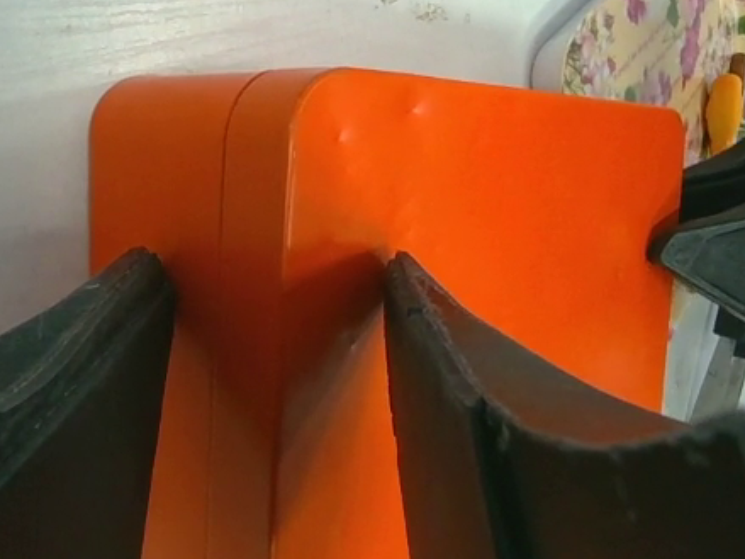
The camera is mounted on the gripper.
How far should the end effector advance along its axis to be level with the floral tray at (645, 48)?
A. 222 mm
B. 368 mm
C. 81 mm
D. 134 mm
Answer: A
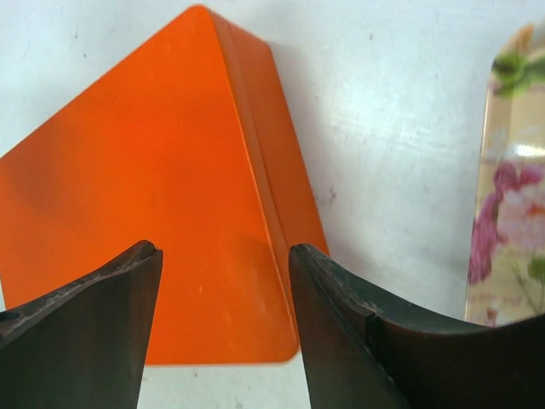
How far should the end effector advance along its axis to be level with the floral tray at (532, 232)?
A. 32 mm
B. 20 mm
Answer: B
